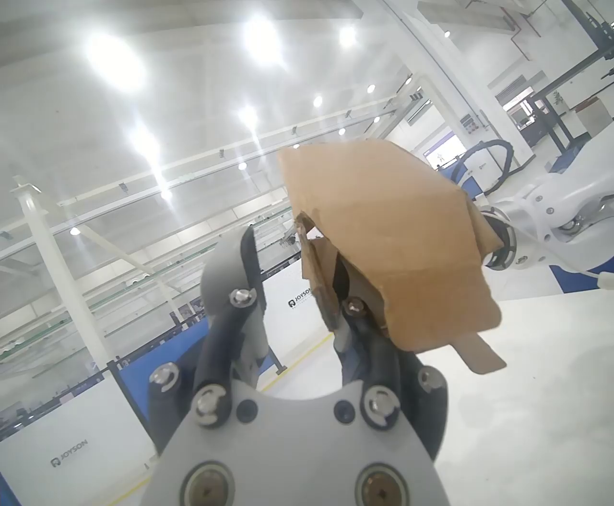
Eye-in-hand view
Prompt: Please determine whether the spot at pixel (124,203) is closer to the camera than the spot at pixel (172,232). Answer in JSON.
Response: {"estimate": true}

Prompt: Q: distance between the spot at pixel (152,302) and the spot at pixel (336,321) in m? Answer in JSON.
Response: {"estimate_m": 5.76}

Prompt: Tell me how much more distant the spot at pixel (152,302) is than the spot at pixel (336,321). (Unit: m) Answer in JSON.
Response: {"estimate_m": 4.72}

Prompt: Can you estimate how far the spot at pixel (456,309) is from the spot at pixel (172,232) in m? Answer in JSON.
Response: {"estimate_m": 5.37}

